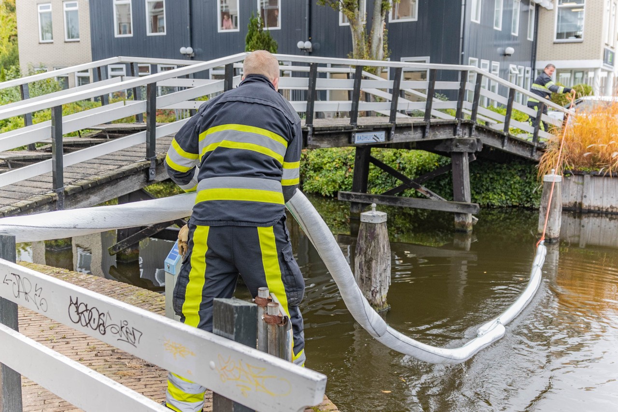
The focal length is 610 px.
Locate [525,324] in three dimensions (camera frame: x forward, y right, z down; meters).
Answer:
(6.64, 2.35, 1.28)

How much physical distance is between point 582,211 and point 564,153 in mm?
1349

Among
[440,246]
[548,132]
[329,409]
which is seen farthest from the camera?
[548,132]

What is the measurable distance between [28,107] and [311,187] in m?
12.0

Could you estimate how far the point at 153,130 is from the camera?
6535mm

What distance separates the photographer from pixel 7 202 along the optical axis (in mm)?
5234

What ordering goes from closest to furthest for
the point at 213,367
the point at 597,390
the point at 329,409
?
the point at 213,367 → the point at 329,409 → the point at 597,390

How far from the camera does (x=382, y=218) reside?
6.78 metres

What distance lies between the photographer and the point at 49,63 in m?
28.7

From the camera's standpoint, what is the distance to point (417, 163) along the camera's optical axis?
15.3 metres

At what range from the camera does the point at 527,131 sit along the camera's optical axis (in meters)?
14.1

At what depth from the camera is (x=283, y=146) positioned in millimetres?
2871

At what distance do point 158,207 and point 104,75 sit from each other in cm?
823

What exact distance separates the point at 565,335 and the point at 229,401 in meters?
5.50

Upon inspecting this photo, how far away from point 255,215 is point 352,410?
2.60 metres

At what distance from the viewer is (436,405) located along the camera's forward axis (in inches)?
189

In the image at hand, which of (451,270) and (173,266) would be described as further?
(451,270)

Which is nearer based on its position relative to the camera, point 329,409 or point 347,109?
point 329,409

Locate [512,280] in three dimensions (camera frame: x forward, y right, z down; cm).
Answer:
(849, 282, 103)

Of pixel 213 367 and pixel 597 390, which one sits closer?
pixel 213 367

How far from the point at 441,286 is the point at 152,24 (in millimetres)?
19901

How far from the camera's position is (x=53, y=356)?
2.22m

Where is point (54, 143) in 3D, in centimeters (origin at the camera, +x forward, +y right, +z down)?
(538, -223, -55)
